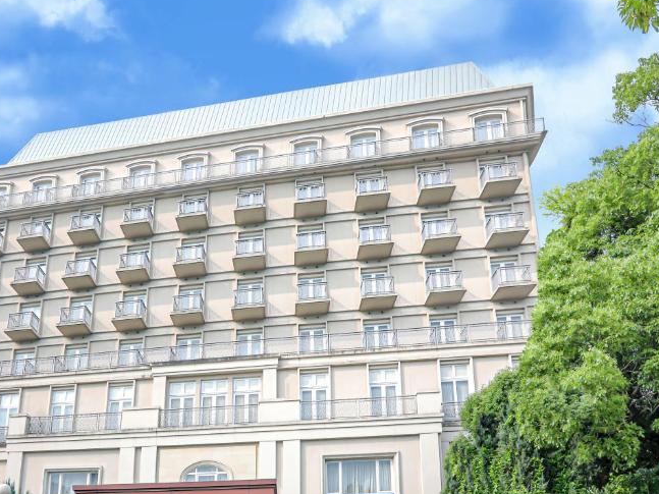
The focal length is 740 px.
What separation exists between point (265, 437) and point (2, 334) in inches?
729

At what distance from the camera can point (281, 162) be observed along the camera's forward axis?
134 feet

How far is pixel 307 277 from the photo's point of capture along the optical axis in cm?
3775

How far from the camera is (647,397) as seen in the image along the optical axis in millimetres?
16299

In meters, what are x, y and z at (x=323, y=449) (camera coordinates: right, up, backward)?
(-0.24, -7.90, -28.43)

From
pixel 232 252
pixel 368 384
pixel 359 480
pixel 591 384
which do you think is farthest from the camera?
pixel 232 252

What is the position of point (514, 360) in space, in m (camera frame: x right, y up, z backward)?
(7.93, -4.89, -32.36)

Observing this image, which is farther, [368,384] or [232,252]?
[232,252]

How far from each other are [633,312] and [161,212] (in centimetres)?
2966

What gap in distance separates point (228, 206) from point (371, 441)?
17.1m

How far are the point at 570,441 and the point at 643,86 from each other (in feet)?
34.0

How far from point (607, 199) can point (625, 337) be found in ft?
17.7

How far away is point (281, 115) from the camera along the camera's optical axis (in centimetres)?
4515

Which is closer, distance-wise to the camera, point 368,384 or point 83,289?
point 368,384

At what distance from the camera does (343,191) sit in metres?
39.5

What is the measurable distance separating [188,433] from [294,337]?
25.7 ft

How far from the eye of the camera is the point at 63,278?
38964mm

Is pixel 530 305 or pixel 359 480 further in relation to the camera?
pixel 530 305

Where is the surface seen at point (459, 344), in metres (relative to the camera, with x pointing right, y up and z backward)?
(5.69, -4.32, -32.89)

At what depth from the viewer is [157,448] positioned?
29621 mm

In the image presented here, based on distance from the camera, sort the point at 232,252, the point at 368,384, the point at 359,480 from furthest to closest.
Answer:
the point at 232,252 → the point at 368,384 → the point at 359,480

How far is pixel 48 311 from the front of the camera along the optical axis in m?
39.0

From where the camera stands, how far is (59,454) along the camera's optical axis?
3066 cm
